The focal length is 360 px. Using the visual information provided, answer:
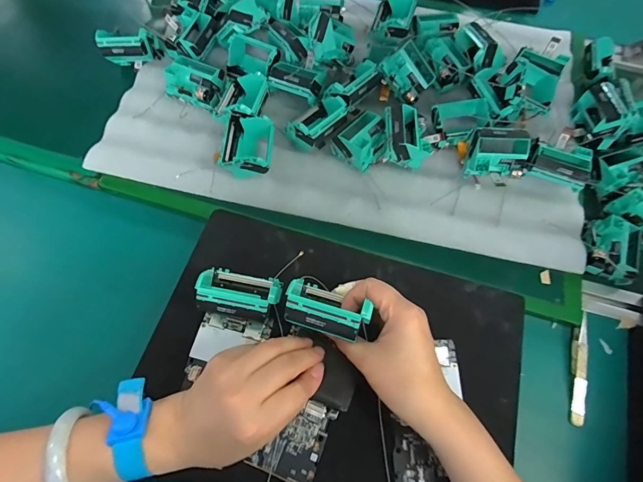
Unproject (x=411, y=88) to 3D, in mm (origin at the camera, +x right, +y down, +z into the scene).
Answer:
(118, -198, 473)

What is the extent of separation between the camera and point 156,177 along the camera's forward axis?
0.453m

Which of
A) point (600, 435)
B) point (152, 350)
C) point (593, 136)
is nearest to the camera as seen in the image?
point (152, 350)

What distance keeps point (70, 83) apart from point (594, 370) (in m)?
1.090

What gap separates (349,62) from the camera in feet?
1.647

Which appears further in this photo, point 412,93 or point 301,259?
point 412,93

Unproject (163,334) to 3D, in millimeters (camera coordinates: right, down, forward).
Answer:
(-148, 87, 339)

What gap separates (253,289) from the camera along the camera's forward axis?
350 mm

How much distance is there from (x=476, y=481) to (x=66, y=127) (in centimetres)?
105.1

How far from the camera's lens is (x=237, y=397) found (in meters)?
0.248

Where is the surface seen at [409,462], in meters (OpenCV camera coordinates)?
(0.074, 0.186, 0.305)

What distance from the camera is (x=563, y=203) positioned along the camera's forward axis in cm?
44.8

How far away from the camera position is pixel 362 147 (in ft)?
1.405

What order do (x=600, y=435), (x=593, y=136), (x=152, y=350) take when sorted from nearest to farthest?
1. (x=152, y=350)
2. (x=600, y=435)
3. (x=593, y=136)

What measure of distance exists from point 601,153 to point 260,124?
1.443 ft

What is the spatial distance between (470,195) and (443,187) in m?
0.034

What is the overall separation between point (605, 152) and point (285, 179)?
1.359ft

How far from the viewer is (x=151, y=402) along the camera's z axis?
0.936 feet

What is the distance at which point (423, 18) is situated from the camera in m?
0.517

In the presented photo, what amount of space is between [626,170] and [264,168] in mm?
451

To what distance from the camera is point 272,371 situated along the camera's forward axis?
27.1cm

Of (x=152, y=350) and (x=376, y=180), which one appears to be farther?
(x=376, y=180)

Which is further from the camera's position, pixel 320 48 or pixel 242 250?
pixel 320 48
